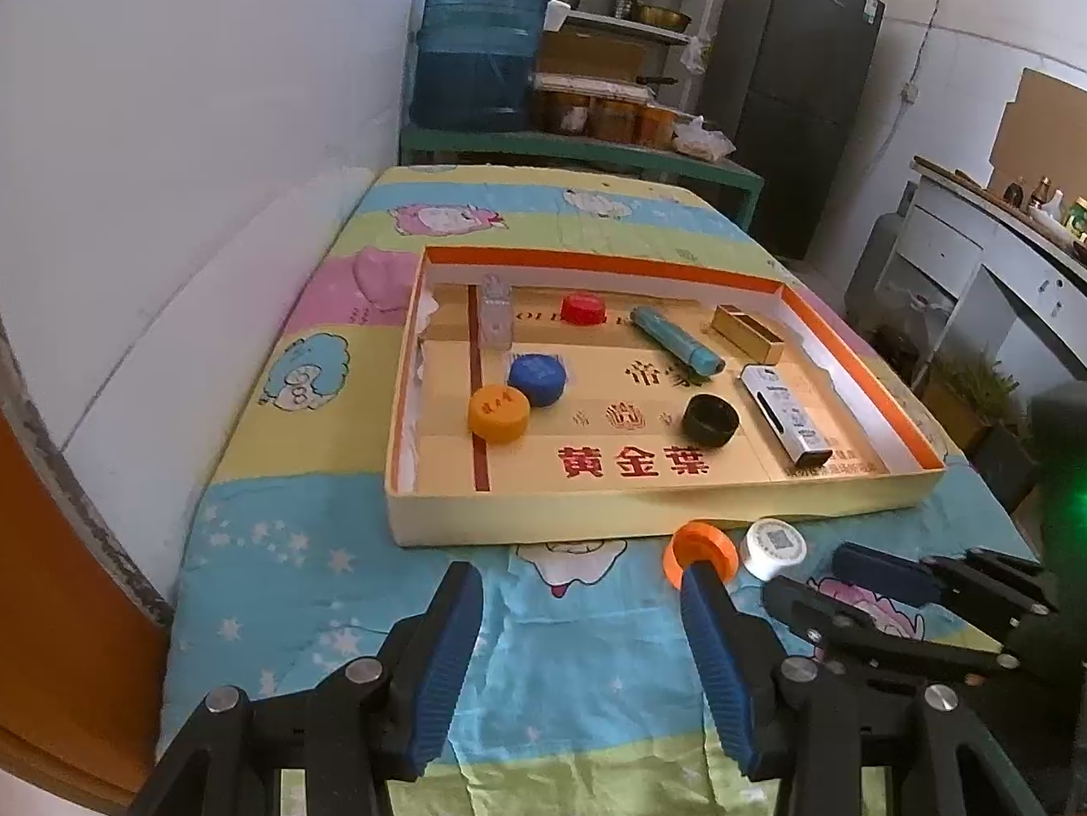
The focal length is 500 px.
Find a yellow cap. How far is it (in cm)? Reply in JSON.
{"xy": [498, 409], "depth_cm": 23.7}
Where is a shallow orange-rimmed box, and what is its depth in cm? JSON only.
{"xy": [601, 464], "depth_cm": 24.2}
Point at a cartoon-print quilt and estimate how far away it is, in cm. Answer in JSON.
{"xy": [579, 802], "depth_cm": 13.1}
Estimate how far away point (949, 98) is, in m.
1.280
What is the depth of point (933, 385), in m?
1.179
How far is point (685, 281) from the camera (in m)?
0.384
